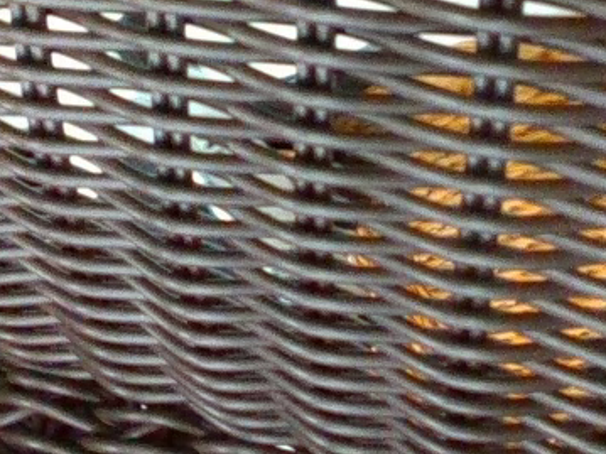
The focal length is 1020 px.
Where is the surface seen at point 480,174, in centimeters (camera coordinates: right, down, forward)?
(2.9, -0.9, 16.8)

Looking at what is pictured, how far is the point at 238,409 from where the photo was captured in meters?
0.21

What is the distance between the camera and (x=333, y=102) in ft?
0.56

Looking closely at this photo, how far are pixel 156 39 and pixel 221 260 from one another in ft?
0.15

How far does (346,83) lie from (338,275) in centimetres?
3.7

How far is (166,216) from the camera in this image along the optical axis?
19.7 cm

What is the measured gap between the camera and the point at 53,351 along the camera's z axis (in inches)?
9.03

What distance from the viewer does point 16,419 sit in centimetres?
23.8

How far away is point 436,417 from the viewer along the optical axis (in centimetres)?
19.0

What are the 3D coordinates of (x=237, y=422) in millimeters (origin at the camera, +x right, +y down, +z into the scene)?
(-13, 40, 214)

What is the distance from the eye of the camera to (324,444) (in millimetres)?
207

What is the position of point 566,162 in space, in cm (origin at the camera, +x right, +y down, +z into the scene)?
(4.1, -1.0, 16.0)

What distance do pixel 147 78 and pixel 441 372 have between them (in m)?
0.07

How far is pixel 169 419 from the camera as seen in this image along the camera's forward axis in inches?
8.81

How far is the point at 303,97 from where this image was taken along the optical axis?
0.559 feet
